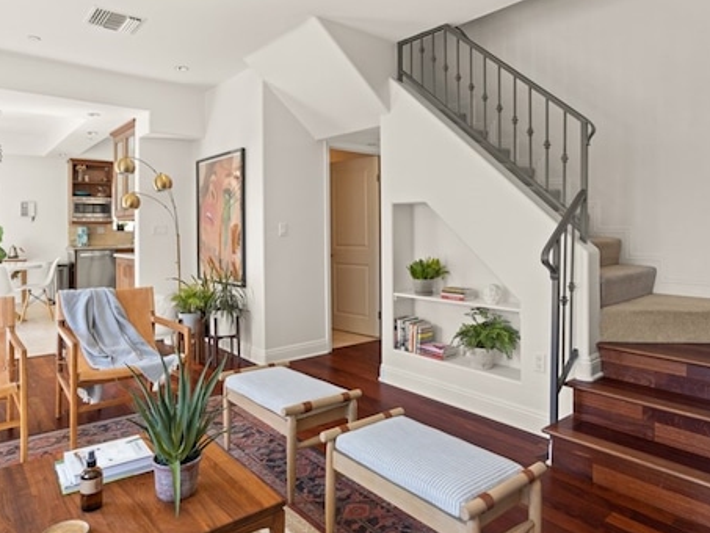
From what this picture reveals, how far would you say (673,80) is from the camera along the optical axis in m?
3.41

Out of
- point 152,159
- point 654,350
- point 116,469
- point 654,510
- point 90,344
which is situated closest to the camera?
point 116,469

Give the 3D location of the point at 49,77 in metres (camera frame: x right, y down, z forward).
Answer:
(-2.79, -1.72, 4.35)

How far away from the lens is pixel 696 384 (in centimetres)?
258

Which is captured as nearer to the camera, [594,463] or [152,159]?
[594,463]

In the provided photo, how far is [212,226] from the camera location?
536 centimetres

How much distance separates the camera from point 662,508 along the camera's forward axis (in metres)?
2.27

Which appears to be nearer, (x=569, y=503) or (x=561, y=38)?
(x=569, y=503)

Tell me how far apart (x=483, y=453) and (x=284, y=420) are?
96 centimetres

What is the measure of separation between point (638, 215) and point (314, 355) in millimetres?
3075

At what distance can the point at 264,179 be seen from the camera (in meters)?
4.58

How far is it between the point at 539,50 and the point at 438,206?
164 cm

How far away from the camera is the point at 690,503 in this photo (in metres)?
2.19

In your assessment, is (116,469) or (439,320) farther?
(439,320)

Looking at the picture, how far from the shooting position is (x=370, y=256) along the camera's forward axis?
5804 mm

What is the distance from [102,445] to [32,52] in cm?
379

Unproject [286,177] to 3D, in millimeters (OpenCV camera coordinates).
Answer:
(-670, -859, 4709)

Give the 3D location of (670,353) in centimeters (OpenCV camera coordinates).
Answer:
(168, 46, 271)

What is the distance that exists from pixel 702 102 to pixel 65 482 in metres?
4.11

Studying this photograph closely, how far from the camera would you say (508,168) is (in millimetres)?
3454

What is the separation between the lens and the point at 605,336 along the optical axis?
9.78ft

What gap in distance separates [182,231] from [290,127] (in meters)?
1.93

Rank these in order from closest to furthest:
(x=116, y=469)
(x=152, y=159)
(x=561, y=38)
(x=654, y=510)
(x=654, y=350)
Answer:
(x=116, y=469) → (x=654, y=510) → (x=654, y=350) → (x=561, y=38) → (x=152, y=159)
